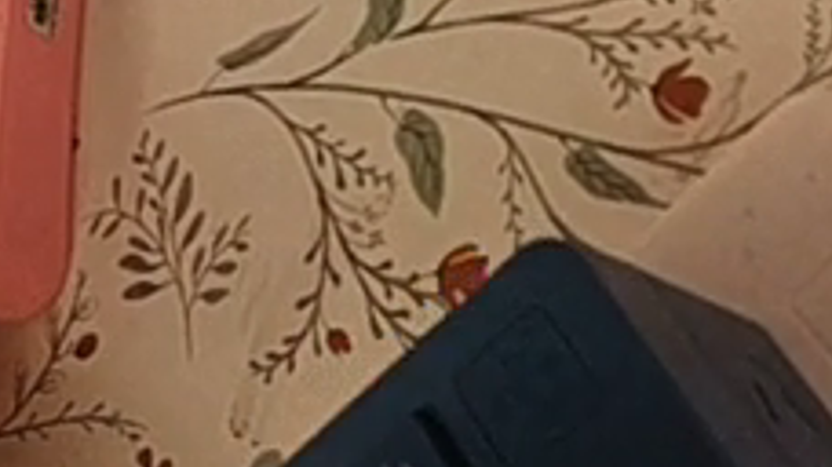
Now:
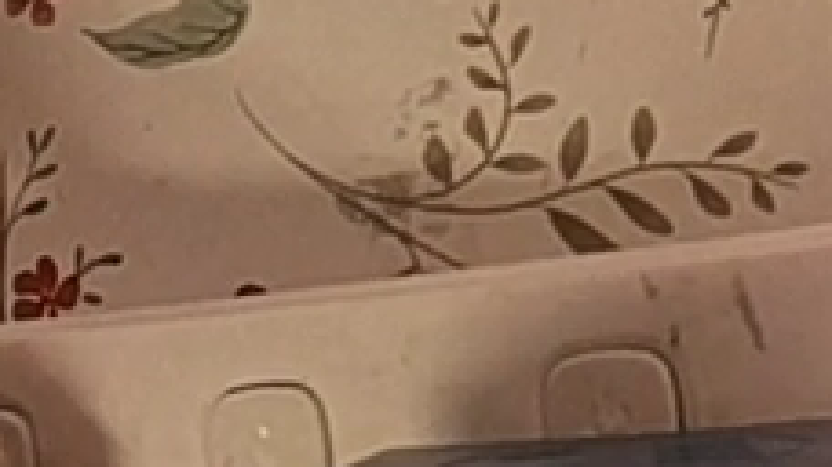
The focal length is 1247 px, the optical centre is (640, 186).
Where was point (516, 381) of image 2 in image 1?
out of view
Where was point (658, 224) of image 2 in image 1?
out of view
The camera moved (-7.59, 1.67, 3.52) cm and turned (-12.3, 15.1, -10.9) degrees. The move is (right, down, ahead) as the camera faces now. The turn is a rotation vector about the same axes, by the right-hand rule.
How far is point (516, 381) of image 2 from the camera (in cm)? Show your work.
Same point in image 1: out of view, so can't triangulate
Depth ≈ 13.6 cm
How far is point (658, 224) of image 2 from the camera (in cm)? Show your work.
Same point in image 1: out of view, so can't triangulate
Depth ≈ 16.9 cm
